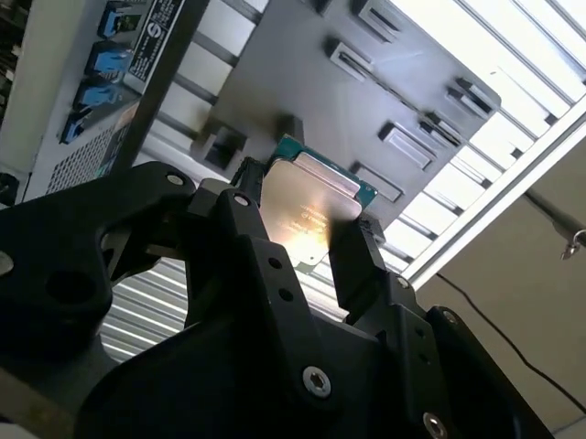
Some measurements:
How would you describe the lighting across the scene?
Uneven, with overexposed bright areas and dark foreground shadows.
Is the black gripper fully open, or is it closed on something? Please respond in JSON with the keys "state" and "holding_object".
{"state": "closed", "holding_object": true}
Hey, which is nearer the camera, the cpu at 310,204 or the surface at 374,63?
The cpu at 310,204
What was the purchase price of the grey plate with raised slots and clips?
The purchase price of the plate cannot be determined from the photo.
